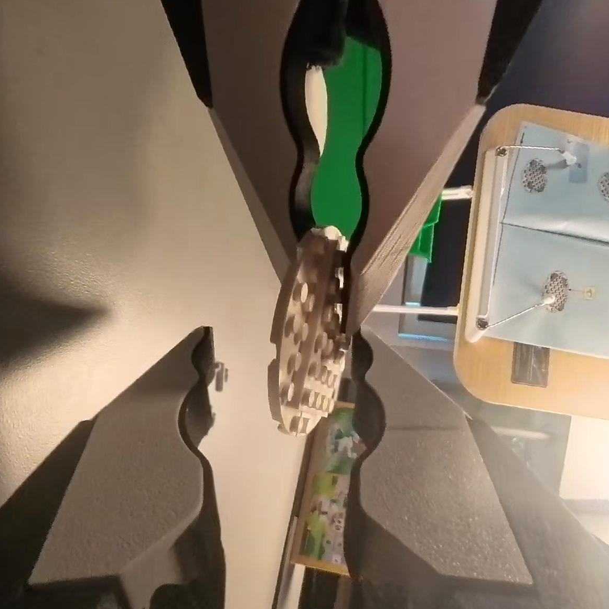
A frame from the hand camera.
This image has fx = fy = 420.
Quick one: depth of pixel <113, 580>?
56 mm
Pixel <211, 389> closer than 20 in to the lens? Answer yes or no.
yes
